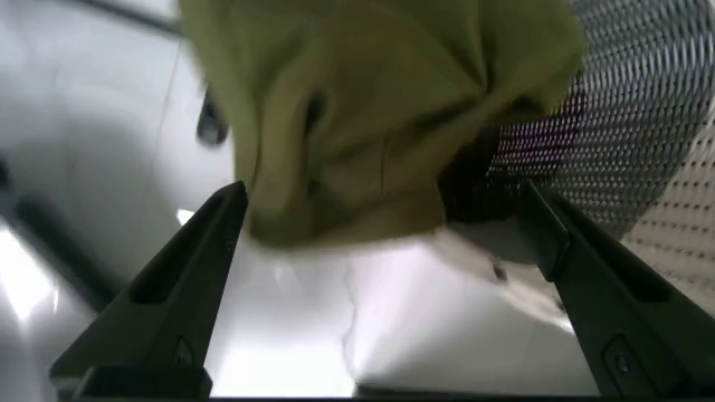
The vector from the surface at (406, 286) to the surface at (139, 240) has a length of 0.443 metres.
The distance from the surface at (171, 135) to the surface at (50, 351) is 0.339 metres.
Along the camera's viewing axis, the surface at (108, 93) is 0.459 metres out.
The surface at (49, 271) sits 0.472 metres from the camera.
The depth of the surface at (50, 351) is 0.487 metres.
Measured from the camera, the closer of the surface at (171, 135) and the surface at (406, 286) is the surface at (171, 135).
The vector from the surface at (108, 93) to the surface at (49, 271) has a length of 0.250 metres.
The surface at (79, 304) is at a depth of 0.488 metres.
